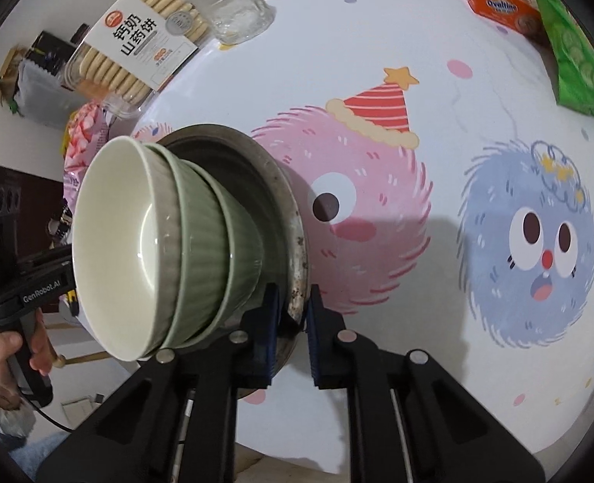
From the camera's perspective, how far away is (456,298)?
0.13m

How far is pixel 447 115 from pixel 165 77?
0.34 meters

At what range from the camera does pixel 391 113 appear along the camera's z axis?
151mm

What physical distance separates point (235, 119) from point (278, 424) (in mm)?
277

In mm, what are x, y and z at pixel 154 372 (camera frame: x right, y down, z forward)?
(-45, 42, 57)

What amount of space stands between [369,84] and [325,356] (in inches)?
7.57

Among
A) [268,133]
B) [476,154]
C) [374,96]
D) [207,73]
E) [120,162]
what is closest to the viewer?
[120,162]

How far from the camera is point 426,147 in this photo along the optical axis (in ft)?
0.47

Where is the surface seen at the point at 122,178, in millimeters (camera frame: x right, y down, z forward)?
(-115, -40, 122)

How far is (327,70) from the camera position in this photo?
16.9 centimetres

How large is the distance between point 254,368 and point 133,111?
0.37m

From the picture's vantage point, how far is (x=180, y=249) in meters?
0.08

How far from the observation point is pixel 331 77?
167mm

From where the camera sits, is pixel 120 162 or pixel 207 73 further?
pixel 207 73

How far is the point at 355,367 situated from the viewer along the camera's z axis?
0.07m

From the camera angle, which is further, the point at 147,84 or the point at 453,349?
the point at 147,84

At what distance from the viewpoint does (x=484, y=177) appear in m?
0.13

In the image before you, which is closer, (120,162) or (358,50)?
(120,162)

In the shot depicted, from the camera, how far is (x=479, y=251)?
126mm

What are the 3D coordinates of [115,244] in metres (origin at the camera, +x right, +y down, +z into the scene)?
(-0.133, 0.004, 0.138)

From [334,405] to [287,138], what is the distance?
0.697ft

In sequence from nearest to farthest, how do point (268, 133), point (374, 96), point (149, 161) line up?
point (149, 161)
point (374, 96)
point (268, 133)

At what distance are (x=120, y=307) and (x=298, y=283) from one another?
12.4 centimetres
